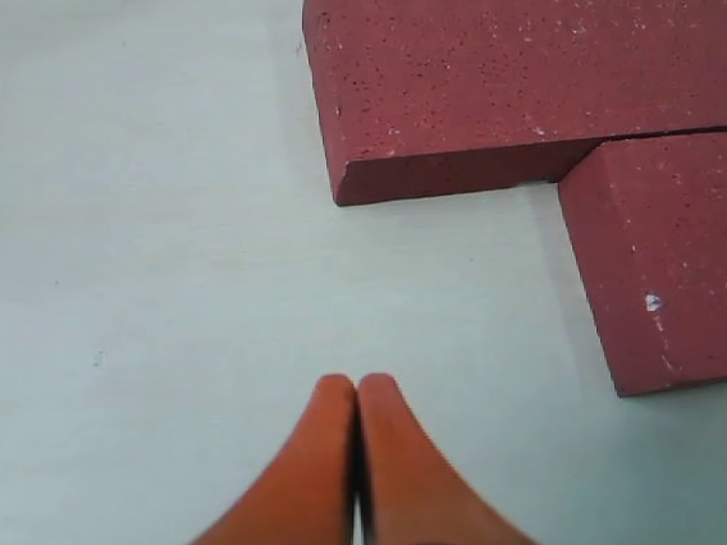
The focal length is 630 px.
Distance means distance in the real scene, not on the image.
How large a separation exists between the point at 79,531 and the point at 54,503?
16 millimetres

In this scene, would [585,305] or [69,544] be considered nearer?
[69,544]

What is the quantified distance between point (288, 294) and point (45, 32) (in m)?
0.196

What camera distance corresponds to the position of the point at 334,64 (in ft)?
0.989

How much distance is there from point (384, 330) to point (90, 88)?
20.0 cm

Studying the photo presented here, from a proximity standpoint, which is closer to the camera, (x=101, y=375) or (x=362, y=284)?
(x=101, y=375)

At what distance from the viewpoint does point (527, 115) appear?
30.9cm

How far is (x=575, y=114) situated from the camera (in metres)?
0.314

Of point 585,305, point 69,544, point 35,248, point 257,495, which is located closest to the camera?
point 257,495

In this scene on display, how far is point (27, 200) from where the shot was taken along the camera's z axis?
30.4 cm

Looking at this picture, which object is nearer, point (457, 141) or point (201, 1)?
point (457, 141)

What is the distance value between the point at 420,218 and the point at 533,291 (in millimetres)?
70

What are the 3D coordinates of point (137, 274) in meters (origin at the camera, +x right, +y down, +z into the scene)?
(-0.109, 0.001, 0.301)

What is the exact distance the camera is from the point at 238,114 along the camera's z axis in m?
0.339

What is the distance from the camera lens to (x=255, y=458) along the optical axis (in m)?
0.283

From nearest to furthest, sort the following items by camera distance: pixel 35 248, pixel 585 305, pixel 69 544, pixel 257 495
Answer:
1. pixel 257 495
2. pixel 69 544
3. pixel 35 248
4. pixel 585 305

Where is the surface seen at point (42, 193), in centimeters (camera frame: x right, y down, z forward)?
(-15.7, -3.9, 30.7)

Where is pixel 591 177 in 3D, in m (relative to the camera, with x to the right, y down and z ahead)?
(0.115, -0.048, 0.321)

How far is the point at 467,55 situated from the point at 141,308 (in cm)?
20.2

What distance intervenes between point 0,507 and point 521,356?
9.56 inches

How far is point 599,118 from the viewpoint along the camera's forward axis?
1.033ft

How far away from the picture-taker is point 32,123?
318 millimetres

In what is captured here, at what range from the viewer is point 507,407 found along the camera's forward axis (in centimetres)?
31.1
